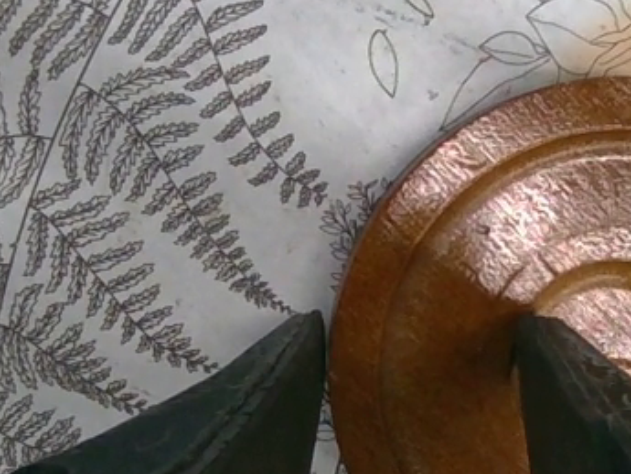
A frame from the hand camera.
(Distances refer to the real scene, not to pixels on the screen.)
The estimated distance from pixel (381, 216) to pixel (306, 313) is 24 millimetres.
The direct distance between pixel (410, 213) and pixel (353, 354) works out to 29 millimetres.
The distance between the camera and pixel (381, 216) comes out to 146 millimetres.
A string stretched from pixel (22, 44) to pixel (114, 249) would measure 40 millimetres.
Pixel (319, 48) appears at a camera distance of 149 millimetres.
